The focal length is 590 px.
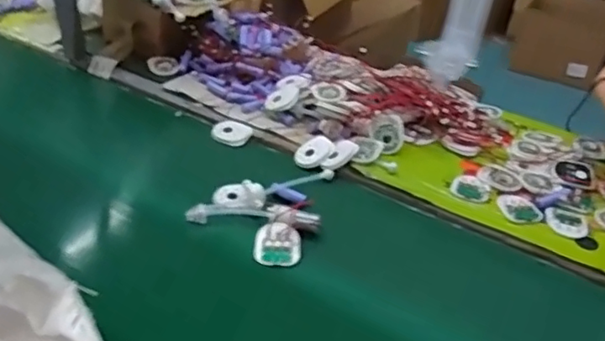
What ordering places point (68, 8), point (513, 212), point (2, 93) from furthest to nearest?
1. point (2, 93)
2. point (68, 8)
3. point (513, 212)

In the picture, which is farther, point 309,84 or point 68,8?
point 68,8

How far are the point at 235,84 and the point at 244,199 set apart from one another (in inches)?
13.08

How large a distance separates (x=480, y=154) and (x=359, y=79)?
0.244m

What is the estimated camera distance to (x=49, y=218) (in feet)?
4.494

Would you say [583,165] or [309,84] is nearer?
[583,165]

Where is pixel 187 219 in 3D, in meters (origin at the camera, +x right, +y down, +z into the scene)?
(-0.145, 0.062, 0.747)

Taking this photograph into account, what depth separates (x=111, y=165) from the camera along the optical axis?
4.744ft

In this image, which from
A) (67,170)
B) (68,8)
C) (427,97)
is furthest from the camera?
(67,170)

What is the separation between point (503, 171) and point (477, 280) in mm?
176

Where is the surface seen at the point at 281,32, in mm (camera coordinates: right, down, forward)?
(-41, -263, 1132)

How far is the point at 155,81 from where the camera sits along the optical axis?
1091 mm

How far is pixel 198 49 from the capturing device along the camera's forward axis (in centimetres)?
110.4

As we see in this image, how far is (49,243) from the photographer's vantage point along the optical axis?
1.394 m

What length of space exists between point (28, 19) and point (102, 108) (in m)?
0.240

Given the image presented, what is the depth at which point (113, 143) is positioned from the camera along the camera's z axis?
1426mm

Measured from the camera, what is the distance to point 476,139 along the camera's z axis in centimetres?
92.6

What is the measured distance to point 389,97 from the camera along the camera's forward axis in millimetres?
961

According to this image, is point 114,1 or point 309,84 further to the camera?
point 114,1

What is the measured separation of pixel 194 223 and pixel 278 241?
0.394ft

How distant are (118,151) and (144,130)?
0.259 ft

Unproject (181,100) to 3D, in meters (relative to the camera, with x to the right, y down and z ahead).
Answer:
(-0.209, -0.122, 1.029)

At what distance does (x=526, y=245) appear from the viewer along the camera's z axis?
0.746 meters
